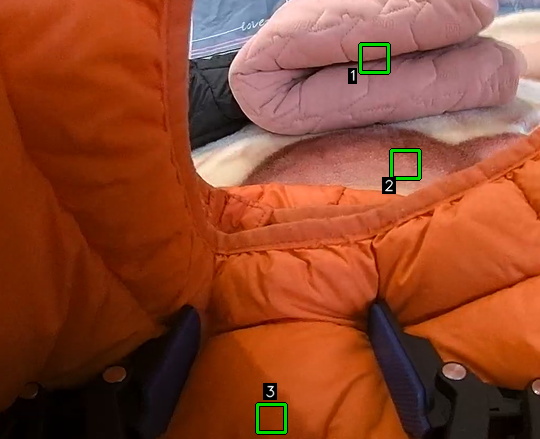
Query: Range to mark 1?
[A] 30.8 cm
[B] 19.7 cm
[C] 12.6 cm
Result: B
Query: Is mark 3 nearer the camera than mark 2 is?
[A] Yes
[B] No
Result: A
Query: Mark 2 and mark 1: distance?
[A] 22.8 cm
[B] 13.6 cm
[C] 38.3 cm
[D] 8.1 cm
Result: D
